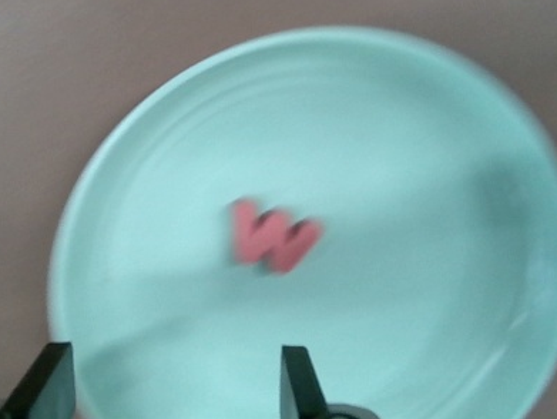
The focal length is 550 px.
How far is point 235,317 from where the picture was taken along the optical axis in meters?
0.23

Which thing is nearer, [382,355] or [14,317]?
[14,317]

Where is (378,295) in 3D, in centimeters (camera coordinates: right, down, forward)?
(4.1, 3.5, 23.7)

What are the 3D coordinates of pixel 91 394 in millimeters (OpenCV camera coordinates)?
(-71, 71, 208)

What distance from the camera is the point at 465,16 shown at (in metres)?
0.22

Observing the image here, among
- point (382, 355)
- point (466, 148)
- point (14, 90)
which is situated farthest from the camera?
point (382, 355)

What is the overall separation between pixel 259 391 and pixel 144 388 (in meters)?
0.05

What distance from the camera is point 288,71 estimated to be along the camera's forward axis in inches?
7.81

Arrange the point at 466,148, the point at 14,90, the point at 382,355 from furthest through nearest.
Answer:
the point at 382,355, the point at 466,148, the point at 14,90

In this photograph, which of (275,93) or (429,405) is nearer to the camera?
(275,93)

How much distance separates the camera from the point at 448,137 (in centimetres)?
21.7

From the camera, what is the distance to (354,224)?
22.6 centimetres

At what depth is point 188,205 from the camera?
214 millimetres

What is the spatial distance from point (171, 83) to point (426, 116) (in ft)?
0.32

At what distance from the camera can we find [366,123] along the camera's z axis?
21.4 centimetres

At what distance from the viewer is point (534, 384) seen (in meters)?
0.24

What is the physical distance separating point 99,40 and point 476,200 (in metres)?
0.16

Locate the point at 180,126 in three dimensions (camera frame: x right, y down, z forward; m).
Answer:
(-0.036, -0.031, 0.200)

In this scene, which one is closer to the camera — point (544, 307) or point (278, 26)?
point (278, 26)

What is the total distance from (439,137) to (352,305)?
77 mm

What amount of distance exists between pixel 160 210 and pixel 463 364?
0.14 metres

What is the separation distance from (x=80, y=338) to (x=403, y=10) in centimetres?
17.6

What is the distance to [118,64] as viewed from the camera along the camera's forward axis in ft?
0.66
